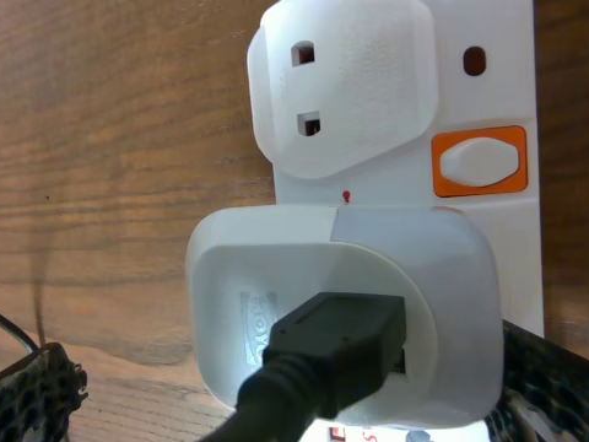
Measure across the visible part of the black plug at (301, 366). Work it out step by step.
True span ≈ 1.5 cm
Endpoints: (275, 324), (333, 416)
Span in the image = √((333 − 275)² + (416 − 324)²) = 109 px
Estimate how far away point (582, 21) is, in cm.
10.2
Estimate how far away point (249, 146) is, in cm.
14.6
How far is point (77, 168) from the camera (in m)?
0.183
